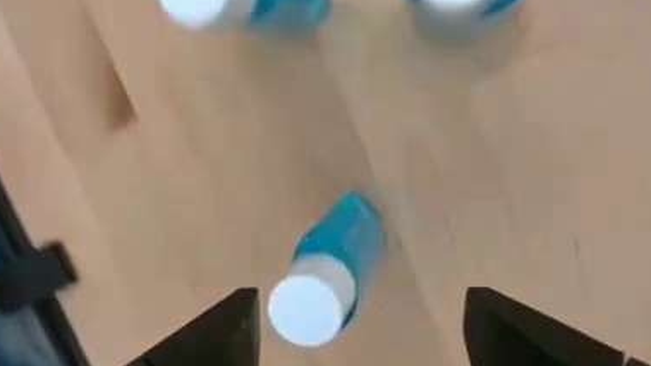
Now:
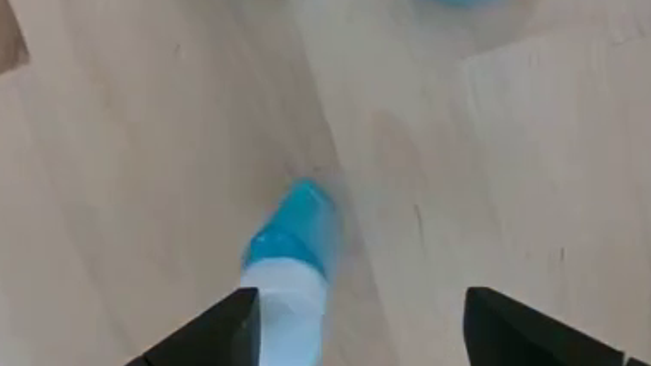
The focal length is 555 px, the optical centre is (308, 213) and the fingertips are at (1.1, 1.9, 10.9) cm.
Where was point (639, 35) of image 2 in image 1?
[627, 43]
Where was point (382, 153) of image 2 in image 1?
[410, 167]
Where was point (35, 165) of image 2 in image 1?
[147, 198]
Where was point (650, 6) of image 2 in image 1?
[632, 18]
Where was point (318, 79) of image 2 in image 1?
[353, 112]
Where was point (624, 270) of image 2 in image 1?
[643, 258]
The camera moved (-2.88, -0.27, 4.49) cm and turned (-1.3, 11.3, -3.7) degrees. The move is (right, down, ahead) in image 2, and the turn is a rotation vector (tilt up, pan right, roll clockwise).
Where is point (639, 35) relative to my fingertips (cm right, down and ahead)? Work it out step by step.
In image 1: (627, 43)
Lens distortion: small
With the camera's turn undone = (627, 43) rotated by (1.3, -11.3, 3.7) degrees = (506, 61)
Shift in x = 506 - 639 = -133 px
Pixels from centre = 506 - 308 = 198 px
Depth = (focal length * move right - pixels from centre * move ahead) / shift = (555 * (-2.88) - 198 * 4.49) / (-133) = (-1598.4 - 889.02) / (-133) = -2487.42 / (-133) = 18.7 cm
Right of the camera: about 11.3 cm
Down from the camera: about -6.1 cm
From the fingertips = (right, down, depth) - fingertips = (11.3, -6.1, 18.7) - (1.1, 1.9, 10.9) = (10.2, -8.0, 7.8) cm
Would closing now pinch that exact spot? no
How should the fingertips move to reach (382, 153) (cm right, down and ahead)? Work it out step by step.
In image 1: (410, 167)
Lens distortion: small
With the camera's turn undone = (410, 167) rotated by (1.3, -11.3, 3.7) degrees = (303, 158)
Shift in x = 303 - 382 = -79 px
Pixels from centre = 303 - 308 = -5 px
Depth = (focal length * move right - pixels from centre * move ahead) / shift = (555 * (-2.88) - (-5) * 4.49) / (-79) = (-1598.4 - (-22.45)) / (-79) = -1575.95 / (-79) = 19.9 cm
Right of the camera = (x - centre x) * depth / focal length = (382 - 308) * 19.9 / 555 = 2.7 cm
Down from the camera = (y - centre y) * depth / focal length = (153 - 213) * 19.9 / 555 = -2.2 cm
From the fingertips = (right, down, depth) - fingertips = (2.7, -2.2, 19.9) - (1.1, 1.9, 10.9) = (1.6, -4.1, 9.0) cm
Would closing now pinch that exact spot? no
